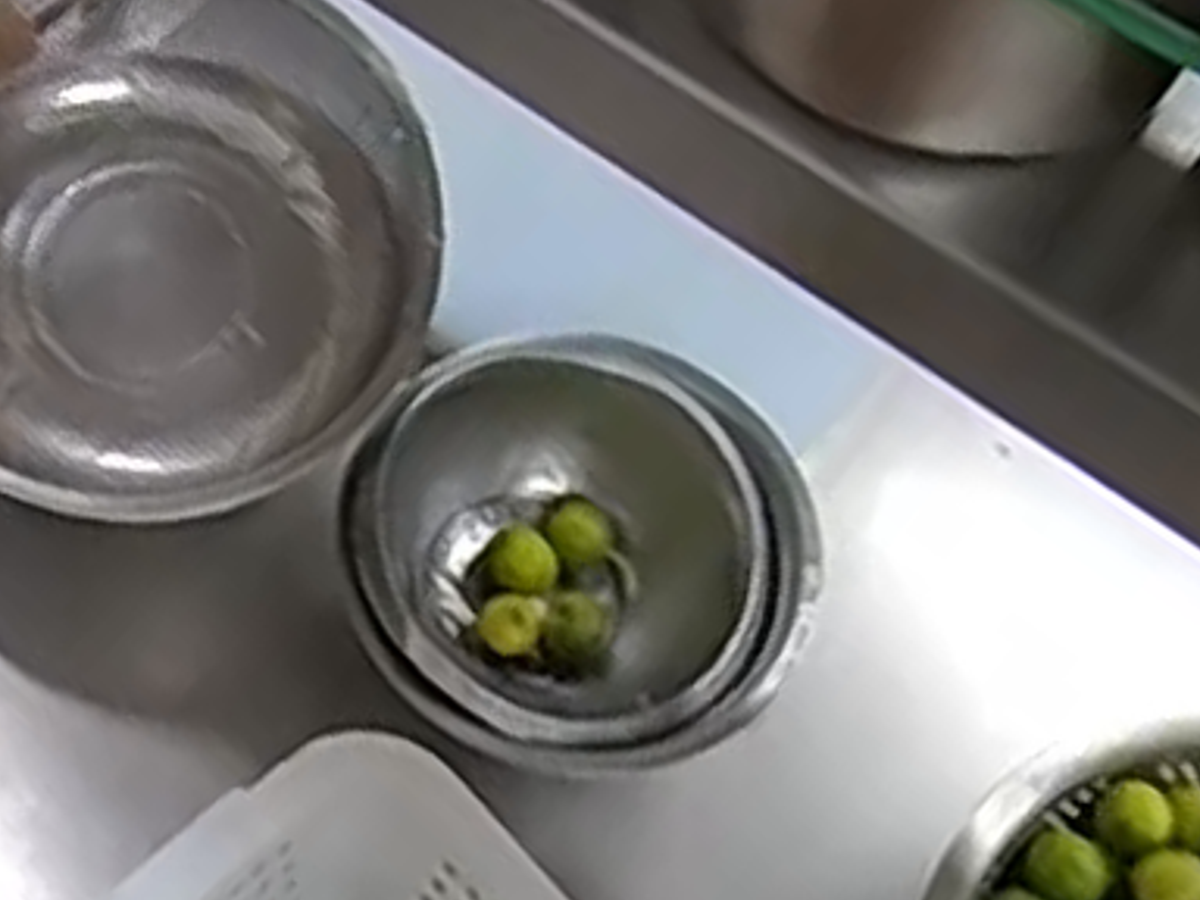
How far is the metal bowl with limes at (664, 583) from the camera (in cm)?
68.3
